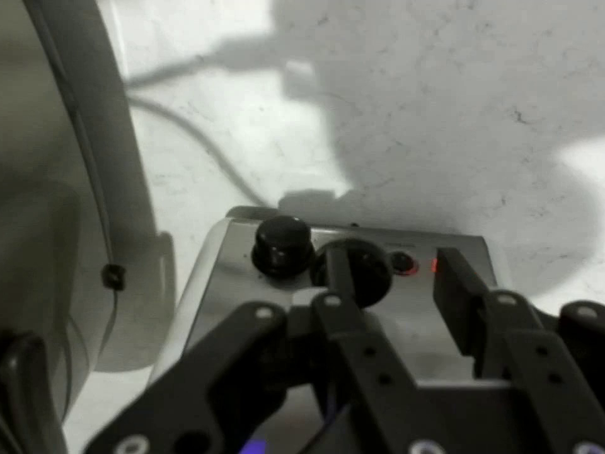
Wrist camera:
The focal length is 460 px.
**Tell me the distance between the camera and the black knob seen at (283, 245). Roughly is fine.**
Around 205mm.

**Give the depth of pixel (551, 158) relative to the camera. Roughly is fine.**
Around 223mm.

**please estimate depth for pixel (102, 132)
Roughly is fine.**
Around 241mm.

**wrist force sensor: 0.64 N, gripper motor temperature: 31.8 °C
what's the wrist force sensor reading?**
the wrist force sensor reads 0.64 N.

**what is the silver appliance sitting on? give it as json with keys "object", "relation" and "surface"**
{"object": "silver appliance", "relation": "on", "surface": "white speckled counter"}

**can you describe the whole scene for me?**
a black robot gripper is reaching over a silver appliance with round black controls on its top, set on a pale speckled counter. a pale, curved object with a thin cord running along it stands on the left, and soft shadows fall across the counter. there's also a small red glow near the controls.

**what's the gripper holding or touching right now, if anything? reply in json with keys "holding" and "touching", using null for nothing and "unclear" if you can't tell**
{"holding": null, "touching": "unclear"}

**Compute the norm of the vector from the black knob seen at (283, 245) to pixel (571, 350). Roughly is fine.**
Around 120mm.

